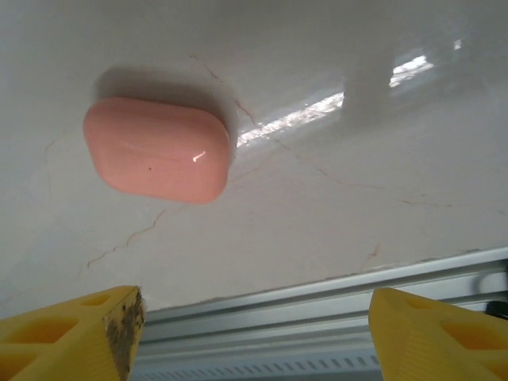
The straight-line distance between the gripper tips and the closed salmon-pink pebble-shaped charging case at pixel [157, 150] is 6.8 cm.
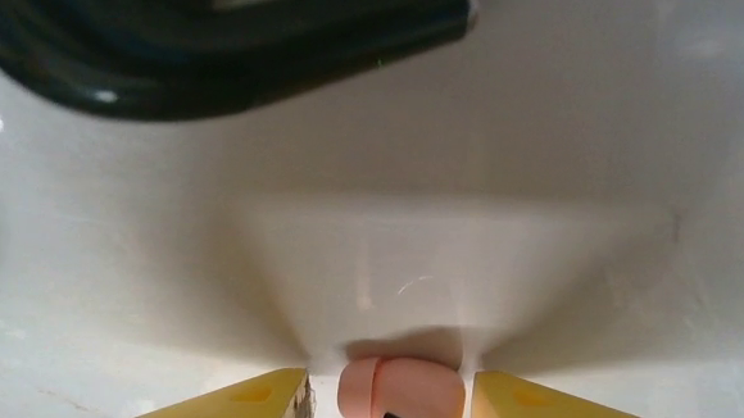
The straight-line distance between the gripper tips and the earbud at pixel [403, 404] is 1.5 cm.
